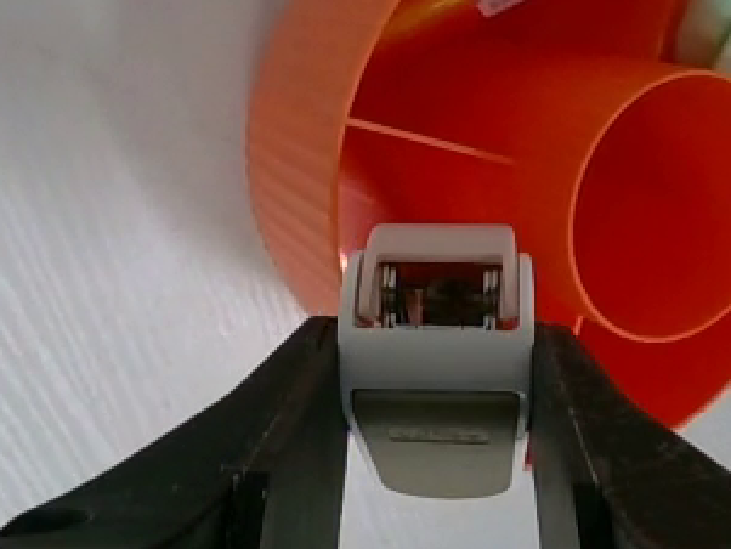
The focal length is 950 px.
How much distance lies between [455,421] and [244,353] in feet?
0.58

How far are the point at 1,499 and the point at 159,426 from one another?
4.7cm

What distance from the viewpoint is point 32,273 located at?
0.27m

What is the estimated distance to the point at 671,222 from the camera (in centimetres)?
23.9

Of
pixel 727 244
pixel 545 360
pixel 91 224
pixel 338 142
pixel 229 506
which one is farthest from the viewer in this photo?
pixel 91 224

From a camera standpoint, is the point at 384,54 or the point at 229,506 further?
the point at 384,54

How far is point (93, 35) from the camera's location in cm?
26.1

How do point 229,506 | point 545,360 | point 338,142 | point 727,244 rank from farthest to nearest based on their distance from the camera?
point 727,244, point 338,142, point 545,360, point 229,506

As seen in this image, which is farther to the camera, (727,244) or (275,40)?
(275,40)

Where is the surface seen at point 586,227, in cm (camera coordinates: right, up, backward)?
(6.1, 1.3, -25.6)

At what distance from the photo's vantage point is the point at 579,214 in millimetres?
260

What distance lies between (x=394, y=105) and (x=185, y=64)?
0.207 feet

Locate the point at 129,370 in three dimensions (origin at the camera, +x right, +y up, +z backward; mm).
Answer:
(-68, -28, -291)

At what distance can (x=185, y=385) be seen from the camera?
0.30 m

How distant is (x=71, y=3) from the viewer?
25.7 centimetres

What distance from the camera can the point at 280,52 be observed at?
26.2 centimetres

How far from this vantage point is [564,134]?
199 mm

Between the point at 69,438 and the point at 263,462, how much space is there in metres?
0.22

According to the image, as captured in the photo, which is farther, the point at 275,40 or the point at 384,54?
the point at 275,40

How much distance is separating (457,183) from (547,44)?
4.7 cm

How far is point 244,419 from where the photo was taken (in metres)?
0.10

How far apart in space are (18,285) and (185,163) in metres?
0.06

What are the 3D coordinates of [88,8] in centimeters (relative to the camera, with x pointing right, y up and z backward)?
(-7.3, 7.1, -25.8)
